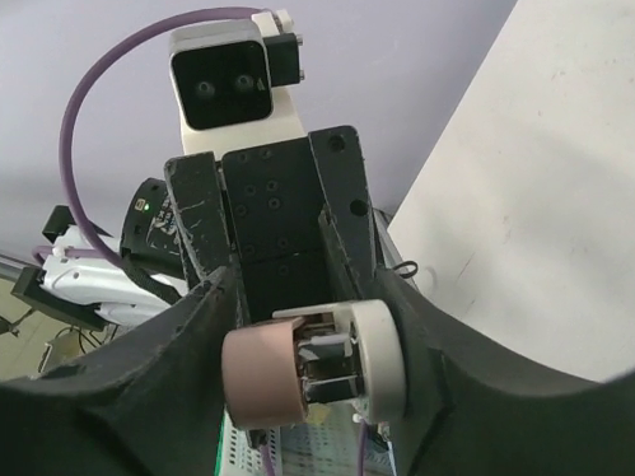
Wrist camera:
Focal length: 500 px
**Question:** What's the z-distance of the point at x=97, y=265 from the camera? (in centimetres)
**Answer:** 41.4 cm

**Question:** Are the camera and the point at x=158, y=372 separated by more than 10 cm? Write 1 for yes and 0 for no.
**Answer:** 0

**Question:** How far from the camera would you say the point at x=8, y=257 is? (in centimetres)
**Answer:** 75.1 cm

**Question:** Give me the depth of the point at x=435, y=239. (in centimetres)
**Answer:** 55.6 cm

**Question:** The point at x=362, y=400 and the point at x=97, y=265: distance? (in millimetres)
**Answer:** 358 mm

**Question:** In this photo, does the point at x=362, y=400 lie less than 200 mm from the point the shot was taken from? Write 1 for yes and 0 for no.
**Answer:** 1

